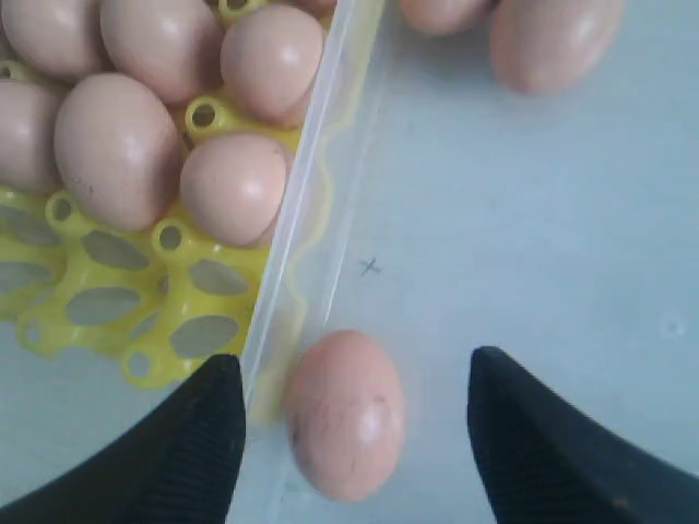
> For a 7 cm opening, is the egg narrow enough? Answer yes or no.
yes
> Farther one, the tray or the egg?
tray
> How far off is the box from whoever took this picture? Give it in cm.
19.3
> From the egg at [347, 415], how far is the tray at [66, 317]? Give it in cm.
11.8
